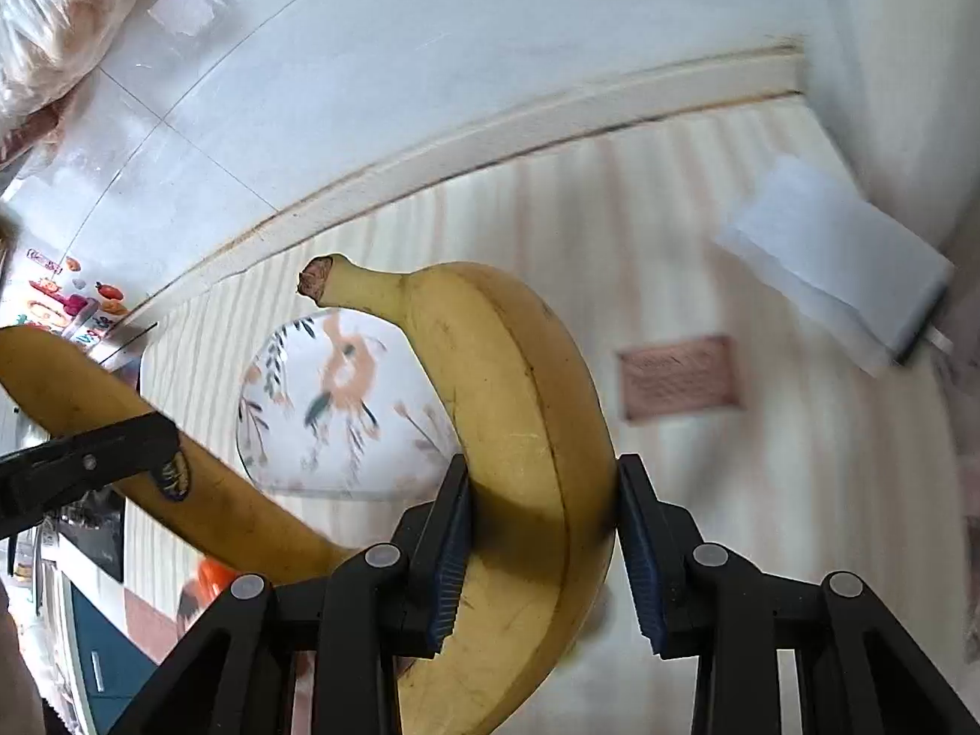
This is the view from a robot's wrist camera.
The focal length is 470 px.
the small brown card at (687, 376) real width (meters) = 0.04
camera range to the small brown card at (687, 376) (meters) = 0.28
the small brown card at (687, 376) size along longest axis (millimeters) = 72
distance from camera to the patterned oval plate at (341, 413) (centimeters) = 36
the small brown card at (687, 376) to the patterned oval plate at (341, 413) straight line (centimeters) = 27
